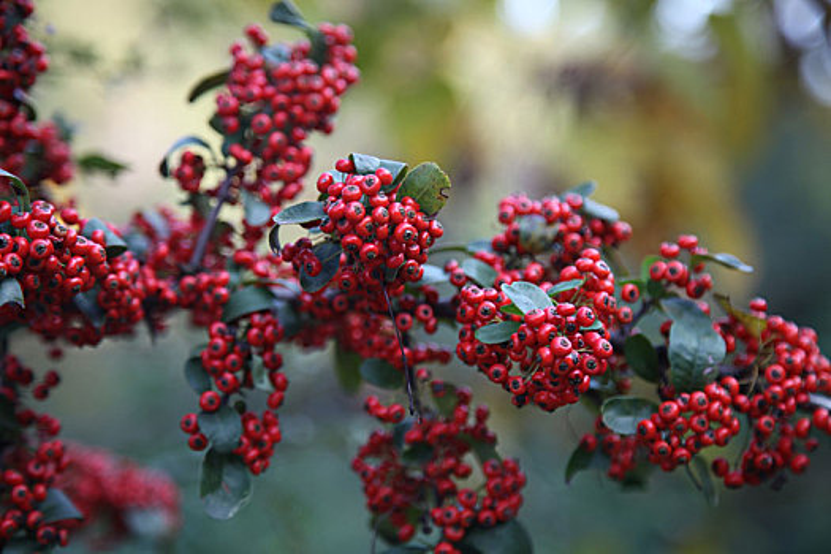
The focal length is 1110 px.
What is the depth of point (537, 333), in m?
0.30
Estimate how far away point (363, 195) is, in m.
0.31
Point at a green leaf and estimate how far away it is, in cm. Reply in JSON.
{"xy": [692, 345], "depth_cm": 33.6}
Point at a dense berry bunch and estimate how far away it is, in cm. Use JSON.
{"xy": [545, 334], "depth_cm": 30.4}
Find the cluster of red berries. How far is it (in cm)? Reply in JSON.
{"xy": [279, 108], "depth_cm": 37.1}
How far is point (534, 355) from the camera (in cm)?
31.2
